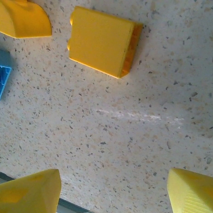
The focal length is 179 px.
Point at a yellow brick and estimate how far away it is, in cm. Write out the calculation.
Position in the image: (101, 41)
Endpoints: (71, 34), (135, 52)
Size in pixels = sqrt((135 - 71)**2 + (52 - 34)**2) = 66 px
Real size ~ 4.1 cm
Distance from the camera = focal length * real size / size in pixels = 179 * 4.1 / 66 = 11.1 cm
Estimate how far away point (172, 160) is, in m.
0.128
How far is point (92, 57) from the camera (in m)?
0.108
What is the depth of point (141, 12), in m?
0.101
